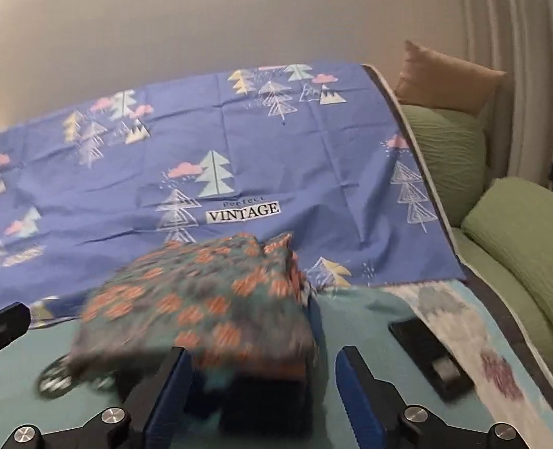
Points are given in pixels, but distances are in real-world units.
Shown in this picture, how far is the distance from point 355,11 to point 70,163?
1.144 metres

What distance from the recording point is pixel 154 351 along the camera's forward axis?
204mm

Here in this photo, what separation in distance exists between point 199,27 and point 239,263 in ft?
3.410

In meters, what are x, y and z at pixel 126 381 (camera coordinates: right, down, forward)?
(-0.132, 0.134, 0.233)

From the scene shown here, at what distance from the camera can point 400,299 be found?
0.488 metres

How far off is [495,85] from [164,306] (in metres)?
1.271

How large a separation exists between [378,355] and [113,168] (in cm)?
82.1

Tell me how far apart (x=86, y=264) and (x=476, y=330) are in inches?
30.13

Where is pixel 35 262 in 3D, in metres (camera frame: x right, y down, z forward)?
(-0.582, 0.070, 0.611)

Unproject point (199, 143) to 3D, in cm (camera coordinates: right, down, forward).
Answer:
(-21.1, -23.1, 86.0)

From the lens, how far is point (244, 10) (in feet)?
3.188

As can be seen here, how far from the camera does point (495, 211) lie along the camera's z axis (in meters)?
0.810

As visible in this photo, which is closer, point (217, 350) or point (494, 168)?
point (217, 350)

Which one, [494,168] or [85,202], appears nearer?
[85,202]

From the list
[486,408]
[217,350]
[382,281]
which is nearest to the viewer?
[217,350]

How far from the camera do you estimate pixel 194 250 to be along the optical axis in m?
0.341

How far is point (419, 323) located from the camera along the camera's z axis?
0.440m

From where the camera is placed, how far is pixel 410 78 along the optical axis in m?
0.959

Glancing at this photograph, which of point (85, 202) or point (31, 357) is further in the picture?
point (85, 202)

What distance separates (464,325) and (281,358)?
0.393m

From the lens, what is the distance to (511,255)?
0.680m

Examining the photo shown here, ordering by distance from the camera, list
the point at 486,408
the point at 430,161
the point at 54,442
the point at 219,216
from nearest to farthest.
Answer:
the point at 54,442
the point at 486,408
the point at 219,216
the point at 430,161

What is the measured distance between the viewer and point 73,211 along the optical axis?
0.743 meters
